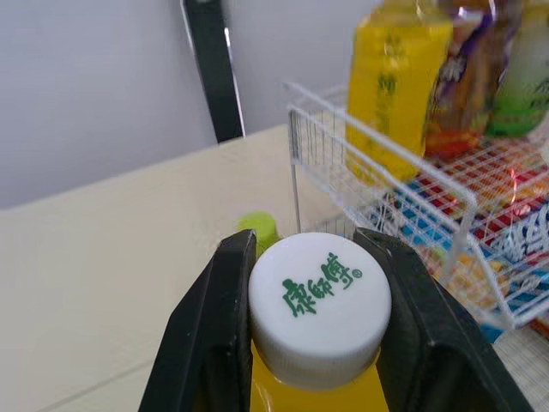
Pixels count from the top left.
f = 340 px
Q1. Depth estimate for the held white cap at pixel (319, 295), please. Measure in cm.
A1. 7.1

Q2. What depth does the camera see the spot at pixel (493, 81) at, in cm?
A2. 25.8

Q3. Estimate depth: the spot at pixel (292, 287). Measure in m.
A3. 0.072

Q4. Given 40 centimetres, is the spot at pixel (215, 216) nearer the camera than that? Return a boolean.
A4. False

